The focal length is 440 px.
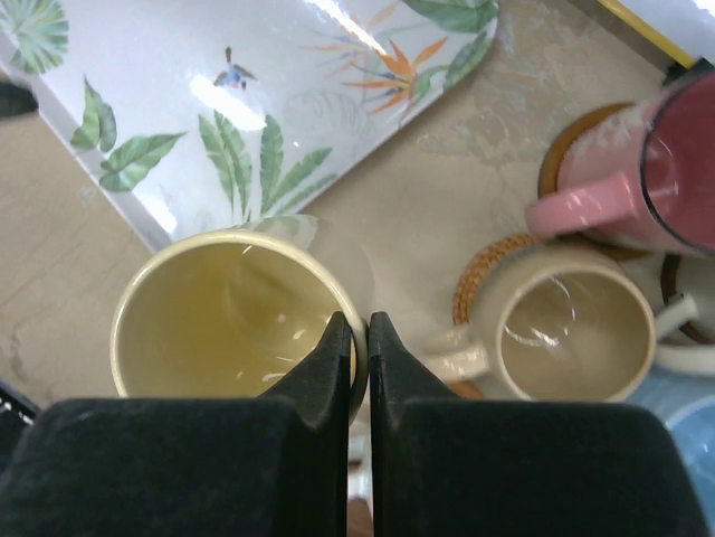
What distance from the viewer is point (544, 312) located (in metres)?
0.31

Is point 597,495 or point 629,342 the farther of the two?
point 629,342

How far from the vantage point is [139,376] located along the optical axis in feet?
0.47

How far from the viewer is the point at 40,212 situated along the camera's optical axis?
353mm

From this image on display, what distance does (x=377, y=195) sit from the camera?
1.081ft

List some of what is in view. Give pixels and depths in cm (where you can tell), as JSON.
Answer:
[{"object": "yellow mug", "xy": [222, 324], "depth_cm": 18.4}, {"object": "tan mug", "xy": [577, 336], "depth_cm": 29.9}, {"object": "pink mug", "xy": [626, 179], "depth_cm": 20.4}, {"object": "woven coaster", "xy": [485, 269]}, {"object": "dark coaster", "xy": [570, 129], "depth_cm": 30.2}]

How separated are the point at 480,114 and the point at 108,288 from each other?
322 mm

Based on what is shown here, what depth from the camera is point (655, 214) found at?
0.646 ft

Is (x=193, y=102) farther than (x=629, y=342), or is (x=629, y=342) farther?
(x=193, y=102)

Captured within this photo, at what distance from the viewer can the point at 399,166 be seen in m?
0.33

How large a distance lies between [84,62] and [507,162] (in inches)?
12.86

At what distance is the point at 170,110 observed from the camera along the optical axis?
32.8 centimetres

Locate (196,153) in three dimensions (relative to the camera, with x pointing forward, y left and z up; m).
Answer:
(0.331, 0.128, 0.091)

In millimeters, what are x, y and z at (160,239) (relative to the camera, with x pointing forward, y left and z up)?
(338, 159, 27)

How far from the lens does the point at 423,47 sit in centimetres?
30.9

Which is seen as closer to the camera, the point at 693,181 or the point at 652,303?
the point at 693,181

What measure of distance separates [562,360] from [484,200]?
4.91 inches

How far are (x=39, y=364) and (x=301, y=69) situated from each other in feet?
1.07
